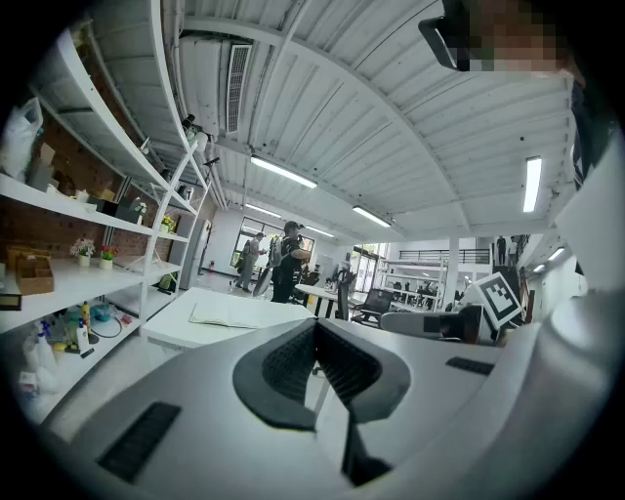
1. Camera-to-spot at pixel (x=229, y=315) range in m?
0.59 m or so.
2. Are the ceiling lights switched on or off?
The ceiling lights are switched on.
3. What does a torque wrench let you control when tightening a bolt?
How much turning force is applied
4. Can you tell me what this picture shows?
It is a fisheye view over a gripper in a bright, white workshop-like room, with shelves on the left, a white table and people standing in the background.
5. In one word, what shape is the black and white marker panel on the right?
Square
